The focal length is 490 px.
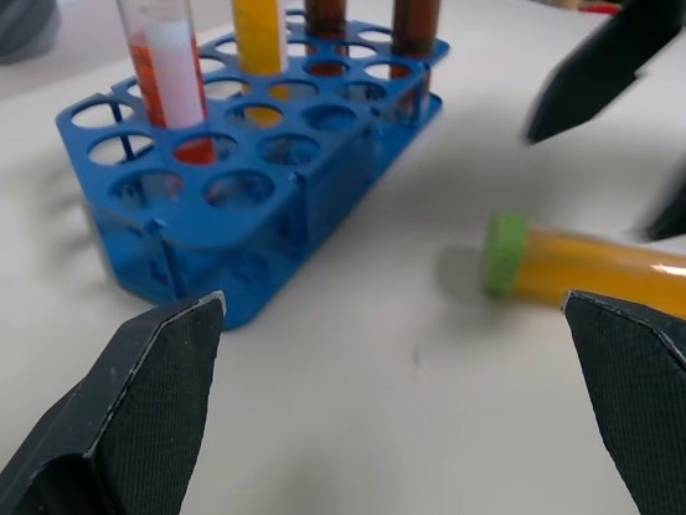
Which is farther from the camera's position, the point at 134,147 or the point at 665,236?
the point at 134,147

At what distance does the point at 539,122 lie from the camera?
204 mm

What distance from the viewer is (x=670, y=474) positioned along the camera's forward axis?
67 millimetres

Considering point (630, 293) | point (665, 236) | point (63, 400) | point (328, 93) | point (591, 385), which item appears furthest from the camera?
point (328, 93)

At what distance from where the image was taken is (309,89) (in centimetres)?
27.6

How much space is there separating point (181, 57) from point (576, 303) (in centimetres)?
19.5

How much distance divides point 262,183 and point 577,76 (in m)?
0.136

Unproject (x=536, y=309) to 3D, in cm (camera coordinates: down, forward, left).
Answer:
(2.2, 20.8, -8.3)

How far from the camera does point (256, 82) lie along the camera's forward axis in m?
0.273

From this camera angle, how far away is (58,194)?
269 millimetres

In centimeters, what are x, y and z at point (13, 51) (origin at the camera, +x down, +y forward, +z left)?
(-16.7, 40.0, 26.7)

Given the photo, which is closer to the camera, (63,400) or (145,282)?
(63,400)

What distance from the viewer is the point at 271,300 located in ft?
0.700

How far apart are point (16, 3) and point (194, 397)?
483 millimetres

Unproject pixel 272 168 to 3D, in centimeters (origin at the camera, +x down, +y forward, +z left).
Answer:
(-3.8, 20.9, 3.0)

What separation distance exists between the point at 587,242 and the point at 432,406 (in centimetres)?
9.6

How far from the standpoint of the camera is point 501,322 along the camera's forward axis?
20.3 centimetres

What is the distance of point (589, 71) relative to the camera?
196 mm

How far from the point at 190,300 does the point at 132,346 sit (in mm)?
23

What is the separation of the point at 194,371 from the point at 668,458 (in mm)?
74

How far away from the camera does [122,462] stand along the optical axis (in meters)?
0.061

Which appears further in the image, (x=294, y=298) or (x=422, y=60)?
(x=422, y=60)

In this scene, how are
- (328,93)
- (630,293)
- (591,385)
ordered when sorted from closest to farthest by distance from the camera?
(591,385)
(630,293)
(328,93)
